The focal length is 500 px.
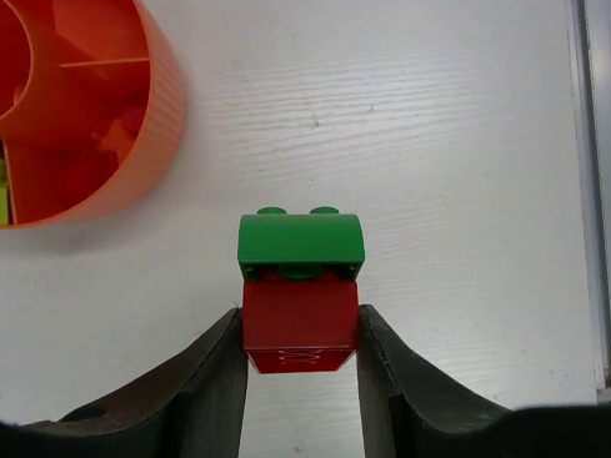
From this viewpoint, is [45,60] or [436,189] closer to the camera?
[45,60]

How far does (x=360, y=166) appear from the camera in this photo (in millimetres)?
334

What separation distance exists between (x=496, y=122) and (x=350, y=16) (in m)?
0.12

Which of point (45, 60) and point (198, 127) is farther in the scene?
point (198, 127)

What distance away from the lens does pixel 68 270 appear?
33.5cm

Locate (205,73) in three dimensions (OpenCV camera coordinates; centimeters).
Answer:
(-6.5, -10.2, 33.0)

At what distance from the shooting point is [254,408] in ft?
1.12

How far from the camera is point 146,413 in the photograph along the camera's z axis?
0.07 m

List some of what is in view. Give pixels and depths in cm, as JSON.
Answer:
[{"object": "bowl", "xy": [156, 112], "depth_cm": 24.4}, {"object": "green brick", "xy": [299, 240], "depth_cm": 12.6}, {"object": "red brick", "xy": [299, 316], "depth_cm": 13.2}]

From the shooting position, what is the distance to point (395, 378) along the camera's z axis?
0.09 meters

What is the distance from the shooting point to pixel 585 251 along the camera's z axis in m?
0.35

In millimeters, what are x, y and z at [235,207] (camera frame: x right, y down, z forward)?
(-47, -14, 335)

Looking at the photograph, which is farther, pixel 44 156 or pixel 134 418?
pixel 44 156

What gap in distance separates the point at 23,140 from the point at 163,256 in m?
0.12

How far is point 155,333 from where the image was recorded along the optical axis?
0.34 metres

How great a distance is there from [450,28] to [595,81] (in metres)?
0.11

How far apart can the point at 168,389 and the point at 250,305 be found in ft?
0.16

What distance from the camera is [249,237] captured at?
0.13 metres
